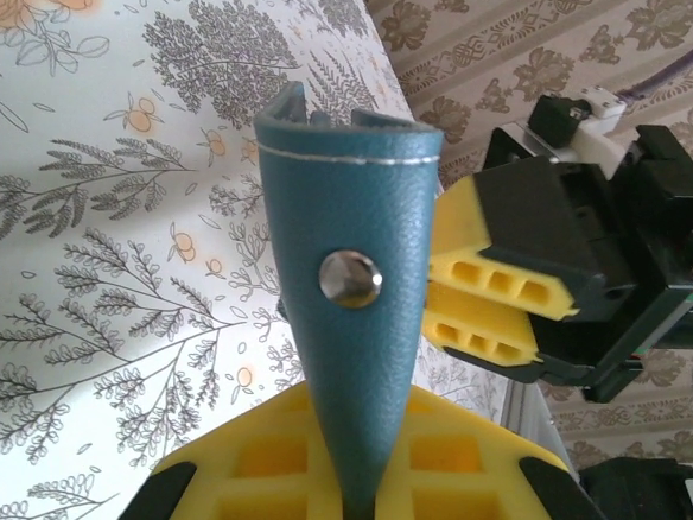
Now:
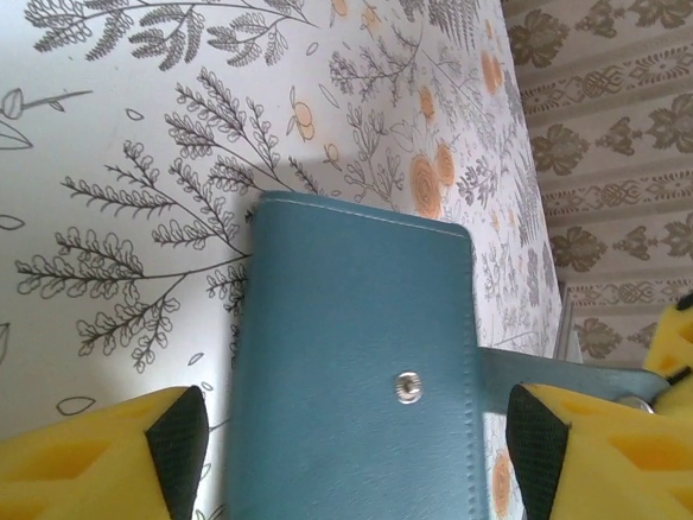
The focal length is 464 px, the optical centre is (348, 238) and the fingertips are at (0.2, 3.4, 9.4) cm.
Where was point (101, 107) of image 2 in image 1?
[1, 275]
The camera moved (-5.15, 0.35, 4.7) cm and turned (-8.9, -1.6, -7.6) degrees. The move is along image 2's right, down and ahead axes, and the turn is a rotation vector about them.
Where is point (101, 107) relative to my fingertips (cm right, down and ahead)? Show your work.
In image 1: (1, 275)
Lens distortion: small
Without the rotation = (1, 275) rotated by (8.9, 1.6, 7.6) degrees = (21, 158)
Parallax in x = 21 - 101 = -80 px
Pixels from centre = 21 - 348 = -327 px
Depth = (focal length × move right - pixels from centre × move ahead) / parallax = (464 × (-5.15) - (-327) × 4.7) / (-80) = (-2389.6 - (-1536.9)) / (-80) = -852.7 / (-80) = 10.7 cm
Right of the camera = (x - centre x) × depth / focal length = (101 - 348) × 10.7 / 464 = -5.7 cm
Down from the camera = (y - centre y) × depth / focal length = (107 - 238) × 10.7 / 464 = -3.0 cm
From the fingertips = (right, down, depth) - fingertips = (-5.7, -3.0, 10.7) - (0.2, 3.4, 9.4) = (-5.9, -6.4, 1.3) cm
Between the fingers? no
